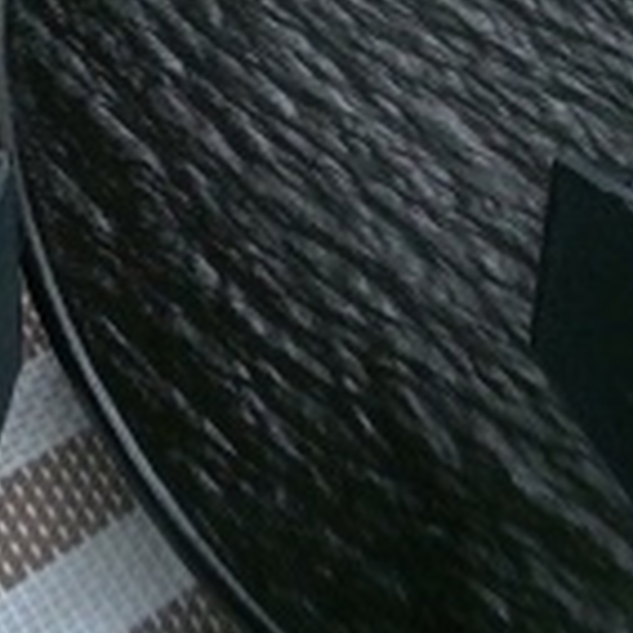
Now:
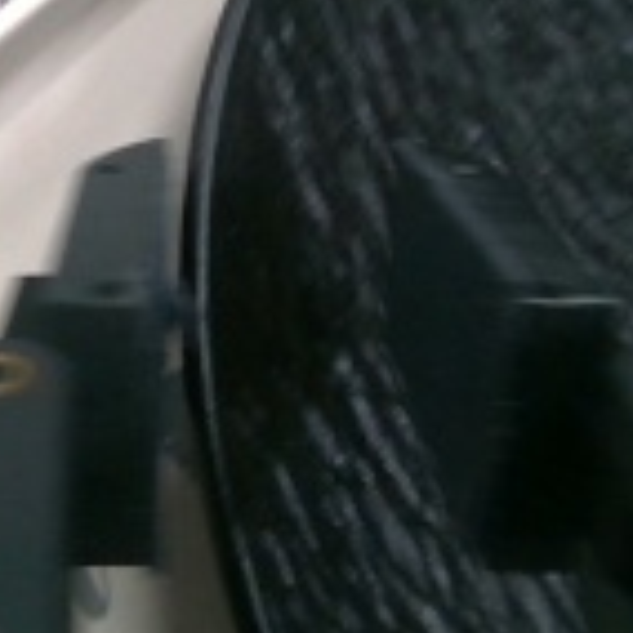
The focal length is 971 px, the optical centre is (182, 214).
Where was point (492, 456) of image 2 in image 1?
on the gripper
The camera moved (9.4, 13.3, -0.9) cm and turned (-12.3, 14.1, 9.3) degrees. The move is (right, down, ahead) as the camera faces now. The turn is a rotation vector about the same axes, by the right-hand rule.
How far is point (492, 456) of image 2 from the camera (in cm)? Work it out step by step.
Match in image 1: it moves with the camera, so can't triangulate
Depth ≈ 7.7 cm
